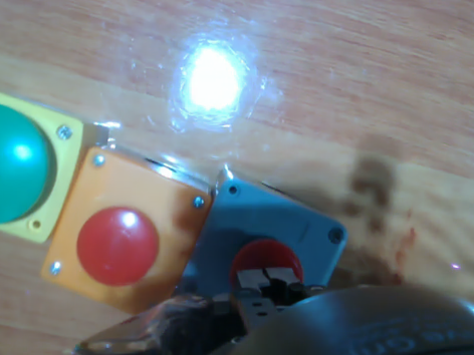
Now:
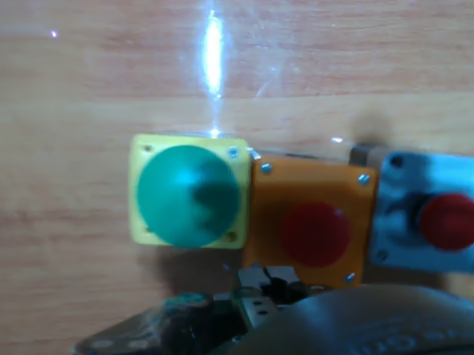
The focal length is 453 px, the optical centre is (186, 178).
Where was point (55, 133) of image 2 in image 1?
out of view
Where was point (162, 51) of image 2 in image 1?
[46, 10]
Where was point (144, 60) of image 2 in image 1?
[24, 14]
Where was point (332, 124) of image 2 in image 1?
[206, 142]
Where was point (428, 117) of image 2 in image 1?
[304, 162]
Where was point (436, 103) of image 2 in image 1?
[316, 150]
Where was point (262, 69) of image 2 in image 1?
[148, 62]
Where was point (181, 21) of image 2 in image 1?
out of view
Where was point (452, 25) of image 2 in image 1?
[352, 73]
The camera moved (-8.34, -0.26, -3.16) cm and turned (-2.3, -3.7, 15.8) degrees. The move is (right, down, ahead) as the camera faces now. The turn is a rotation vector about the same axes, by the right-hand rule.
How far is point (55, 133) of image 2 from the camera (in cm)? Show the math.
Match in image 1: out of view, so can't triangulate
Depth by eye ~ 35.1 cm
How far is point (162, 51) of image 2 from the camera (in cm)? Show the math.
Match in image 1: (46, 10)
Lens distortion: small
With the camera's turn undone = (46, 10) rotated by (2.3, 3.7, -15.8) degrees = (33, 33)
Disparity in x = 33 - 162 = -129 px
Pixels from centre = 33 - 186 = -153 px
Depth = (focal length * move right - pixels from centre * move ahead) / disparity = (453 * (-8.34) - (-153) * (-3.16)) / (-129) = (-3778.02 - 483.48) / (-129) = -4261.5 / (-129) = 33.0 cm
